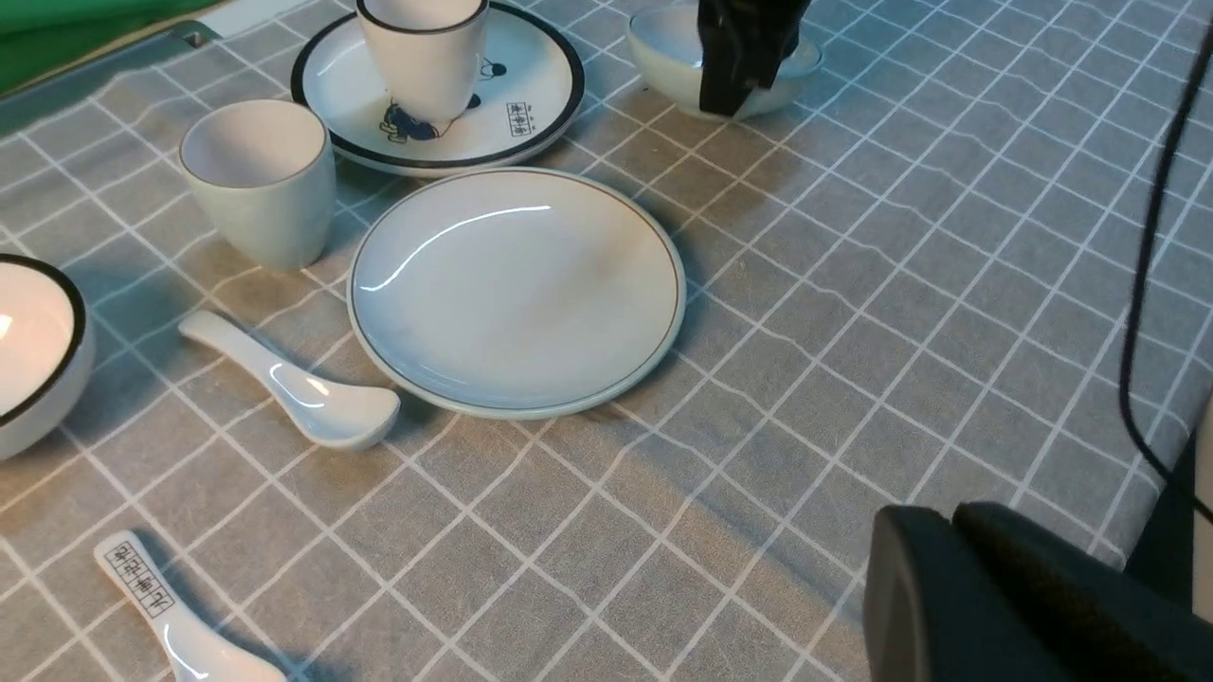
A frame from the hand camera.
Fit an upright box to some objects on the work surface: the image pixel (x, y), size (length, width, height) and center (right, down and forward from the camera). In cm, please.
- white ceramic spoon: [334, 415]; [13.4, 3.4, 2.1]; [-15.9, 2.1, 42.4] cm
- white plate with black rim: [512, 293]; [17.5, 16.9, 1.8]; [-4.8, -2.8, 47.3] cm

